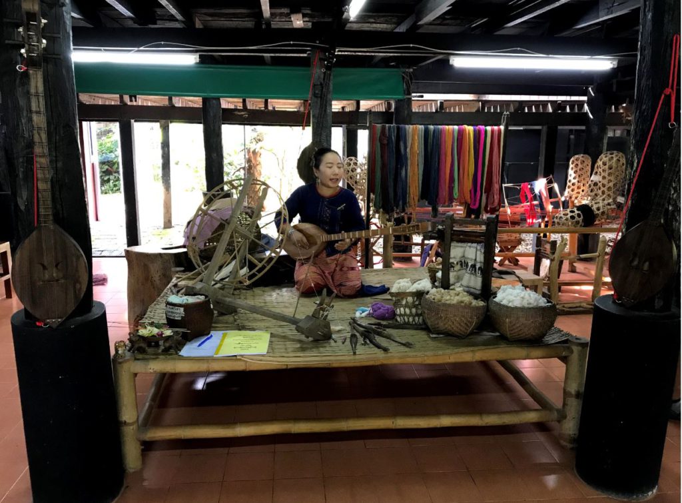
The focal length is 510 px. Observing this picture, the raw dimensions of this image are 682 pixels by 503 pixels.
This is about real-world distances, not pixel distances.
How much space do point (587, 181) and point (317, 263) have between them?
17.3 feet

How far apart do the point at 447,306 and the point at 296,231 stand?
156 centimetres

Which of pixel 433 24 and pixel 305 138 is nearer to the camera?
pixel 433 24

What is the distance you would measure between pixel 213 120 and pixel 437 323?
5.24 metres

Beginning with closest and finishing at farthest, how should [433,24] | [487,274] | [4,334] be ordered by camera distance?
[487,274], [4,334], [433,24]

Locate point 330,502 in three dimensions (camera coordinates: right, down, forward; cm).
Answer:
(-6, 132, 269)

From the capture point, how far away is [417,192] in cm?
564

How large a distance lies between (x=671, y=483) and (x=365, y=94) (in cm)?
522

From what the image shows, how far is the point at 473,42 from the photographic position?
20.2 ft

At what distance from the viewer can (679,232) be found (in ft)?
8.45

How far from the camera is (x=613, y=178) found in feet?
22.8

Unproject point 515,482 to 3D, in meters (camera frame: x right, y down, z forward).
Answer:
(0.98, 1.29, 2.85)

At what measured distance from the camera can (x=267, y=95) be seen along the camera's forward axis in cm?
639

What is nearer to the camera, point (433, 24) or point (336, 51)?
point (336, 51)

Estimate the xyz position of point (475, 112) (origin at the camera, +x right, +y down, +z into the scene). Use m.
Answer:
(2.35, -2.43, 8.89)

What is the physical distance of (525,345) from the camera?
3.00m

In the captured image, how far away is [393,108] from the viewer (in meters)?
8.21

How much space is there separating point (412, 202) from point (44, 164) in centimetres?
405

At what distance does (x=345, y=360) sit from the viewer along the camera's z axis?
2.87m

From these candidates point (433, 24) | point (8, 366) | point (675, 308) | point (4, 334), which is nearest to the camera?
point (675, 308)

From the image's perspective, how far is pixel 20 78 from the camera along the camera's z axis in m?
2.38

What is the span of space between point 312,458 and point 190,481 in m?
0.71

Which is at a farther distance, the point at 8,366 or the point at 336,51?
the point at 336,51
